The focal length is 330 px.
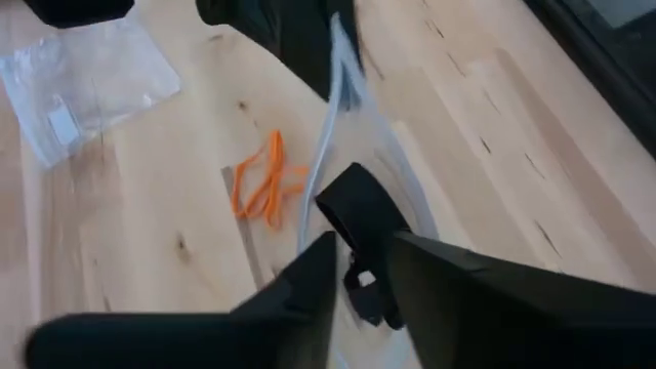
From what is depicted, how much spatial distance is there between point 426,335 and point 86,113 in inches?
15.14

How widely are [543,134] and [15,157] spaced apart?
1.645ft

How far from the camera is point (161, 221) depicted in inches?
11.43

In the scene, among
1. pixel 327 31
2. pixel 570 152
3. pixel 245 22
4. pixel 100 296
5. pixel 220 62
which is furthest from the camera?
pixel 220 62

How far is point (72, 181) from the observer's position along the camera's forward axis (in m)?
0.31

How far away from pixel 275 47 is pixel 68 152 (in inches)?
11.90

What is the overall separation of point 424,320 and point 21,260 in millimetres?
354

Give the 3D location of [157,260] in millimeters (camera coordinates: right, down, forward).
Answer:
(-146, 62, 279)

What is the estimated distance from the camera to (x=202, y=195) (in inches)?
11.70

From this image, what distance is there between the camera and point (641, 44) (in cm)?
50.8

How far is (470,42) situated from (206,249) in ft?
1.07

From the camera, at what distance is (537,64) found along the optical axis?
1.079 ft

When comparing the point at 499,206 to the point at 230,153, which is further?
the point at 230,153

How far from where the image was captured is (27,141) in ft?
1.07

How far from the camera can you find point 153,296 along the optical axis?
26.9 centimetres

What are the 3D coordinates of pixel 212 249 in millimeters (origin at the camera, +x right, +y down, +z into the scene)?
(-99, 53, 280)

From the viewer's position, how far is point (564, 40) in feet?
1.08

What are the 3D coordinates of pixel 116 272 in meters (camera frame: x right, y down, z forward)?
(-0.180, 0.071, 0.277)

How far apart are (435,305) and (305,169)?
0.23 meters

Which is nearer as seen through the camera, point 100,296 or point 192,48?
point 100,296

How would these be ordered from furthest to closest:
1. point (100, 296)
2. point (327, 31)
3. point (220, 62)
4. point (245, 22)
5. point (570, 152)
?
point (220, 62), point (570, 152), point (100, 296), point (245, 22), point (327, 31)

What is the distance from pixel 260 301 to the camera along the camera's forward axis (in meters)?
0.06

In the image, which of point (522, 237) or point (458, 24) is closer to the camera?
point (522, 237)
